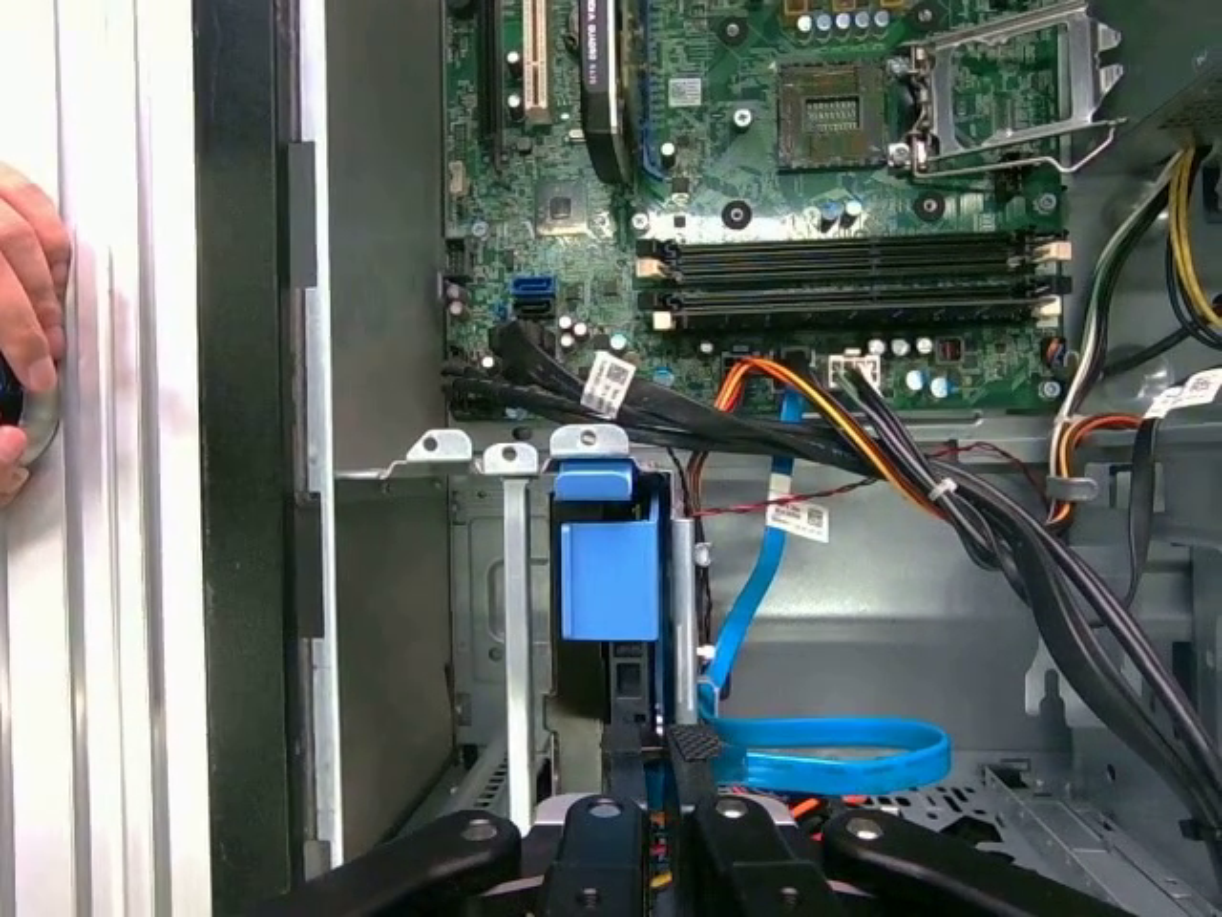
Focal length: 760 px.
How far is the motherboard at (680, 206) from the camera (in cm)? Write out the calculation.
Physical size ≈ 24.6 cm
Edge pixels: (445, 206), (1064, 206)
Size in the image = 1064 − 445 = 619 px
Distance from the camera = focal length × physical size ÷ size in the image = 760 × 24.6 ÷ 619 = 30.2 cm
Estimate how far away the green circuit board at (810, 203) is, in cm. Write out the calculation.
Physical size ≈ 24.6 cm
Edge pixels: (446, 198), (1064, 207)
Size in the image = √((1064 − 446)² + (207 − 198)²) = 618 px
Distance from the camera = focal length × physical size ÷ size in the image = 760 × 24.6 ÷ 618 = 30.3 cm
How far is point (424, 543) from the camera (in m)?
0.292
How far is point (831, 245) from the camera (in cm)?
29.5
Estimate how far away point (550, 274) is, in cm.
31.0
